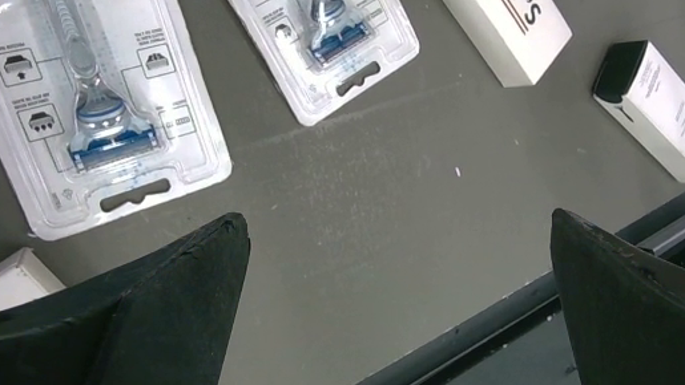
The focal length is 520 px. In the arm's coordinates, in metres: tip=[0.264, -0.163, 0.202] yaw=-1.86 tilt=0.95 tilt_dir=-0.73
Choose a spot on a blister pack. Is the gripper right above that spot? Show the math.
Blister pack: pixel (81, 69)
Where the gripper would land: (241, 177)
Offset right in the image ≈ -0.081 m
Offset up in the image ≈ 0.058 m
Image right, in the arm's axes = (cos(yaw), sin(yaw)) = (cos(-1.86), sin(-1.86)) = (-0.285, -0.958)
Image up, in the arm's axes = (-sin(yaw), cos(yaw)) = (0.958, -0.285)
Move = offset right × image right + offset up × image up = -0.081 × (-0.285, -0.958) + 0.058 × (0.958, -0.285) = (0.079, 0.061) m
New position = tip + move = (0.264, -0.163) + (0.079, 0.061) = (0.343, -0.102) m
Length of the move = √(0.079² + 0.061²) = 0.100 m
Lined up (within 0.02 m)? 0.100 ≥ 0.02, so no
